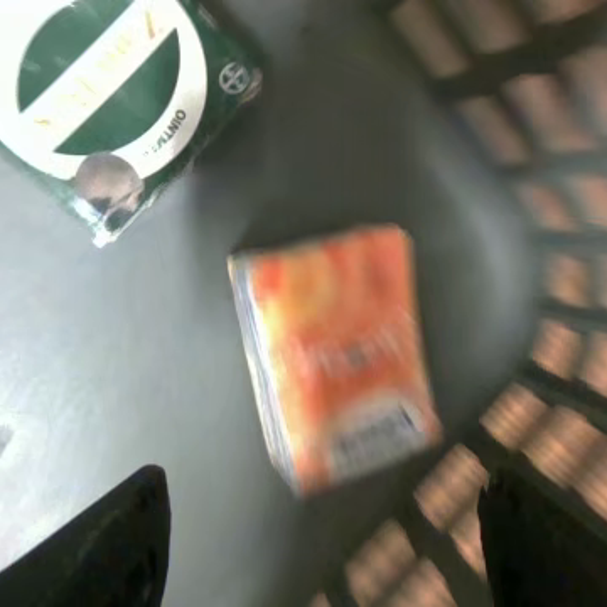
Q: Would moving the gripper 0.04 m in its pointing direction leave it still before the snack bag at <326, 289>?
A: yes
